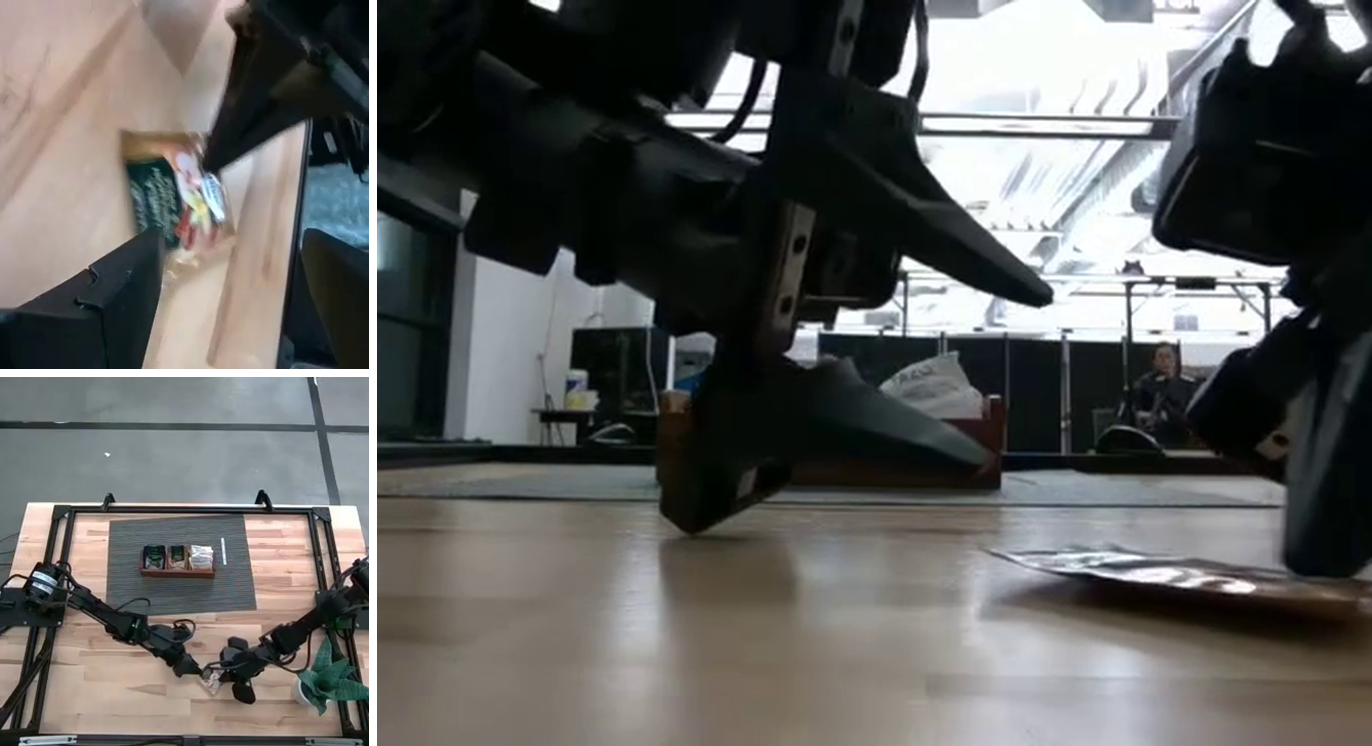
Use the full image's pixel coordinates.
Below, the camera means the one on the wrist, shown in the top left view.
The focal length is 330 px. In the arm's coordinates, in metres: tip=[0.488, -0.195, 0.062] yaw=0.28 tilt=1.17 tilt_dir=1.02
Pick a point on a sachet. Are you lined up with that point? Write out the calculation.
Sachet: at (177, 200)
Going straight down, the gripper lands at: (133, 254)
Error right in the picture ~ 0.019 m
Error up in the picture ~ 0.027 m
Picture right, in the arm's axes = (cos(yaw), sin(yaw)) = (cos(0.28), sin(0.28)) = (0.961, 0.276)
Picture up, in the arm's axes = (-sin(yaw), cos(yaw)) = (-0.276, 0.961)
Move = error right * picture right + error up * picture up = 0.019 * (0.961, 0.276) + 0.027 * (-0.276, 0.961) = (0.011, 0.031) m
Target = tip + move = (0.488, -0.195) + (0.011, 0.031) = (0.499, -0.164) m
Distance to move = sqrt(0.011**2 + 0.031**2) = 0.033 m
Lined up (within 0.02 m)? 0.033 >= 0.02, so no
